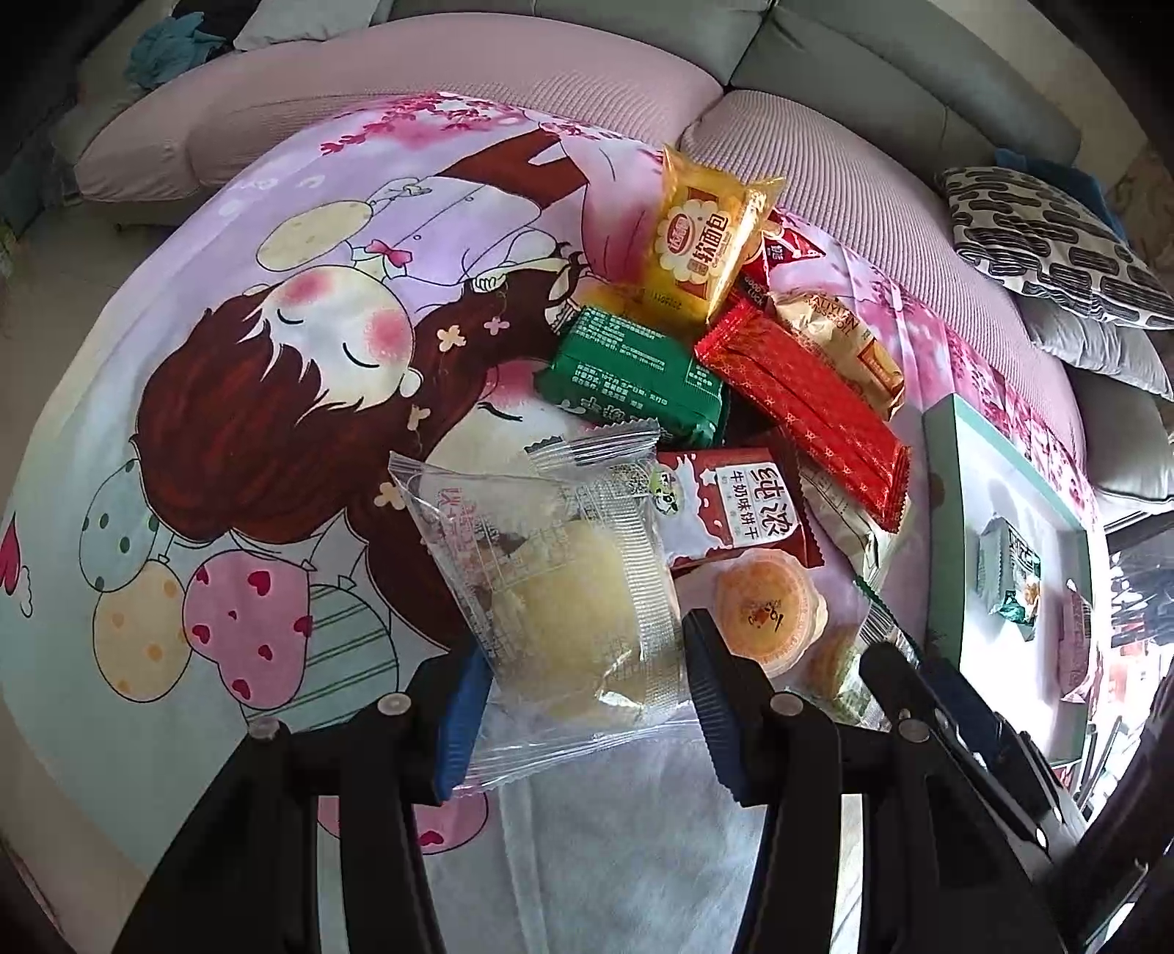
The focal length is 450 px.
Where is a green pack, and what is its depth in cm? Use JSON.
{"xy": [613, 369], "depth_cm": 17.1}
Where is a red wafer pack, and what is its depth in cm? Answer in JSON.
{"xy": [752, 352], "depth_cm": 18.3}
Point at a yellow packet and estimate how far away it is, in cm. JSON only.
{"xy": [711, 213], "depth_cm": 16.4}
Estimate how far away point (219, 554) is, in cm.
13.3
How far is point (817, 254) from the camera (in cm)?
20.9
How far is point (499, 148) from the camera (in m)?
0.237
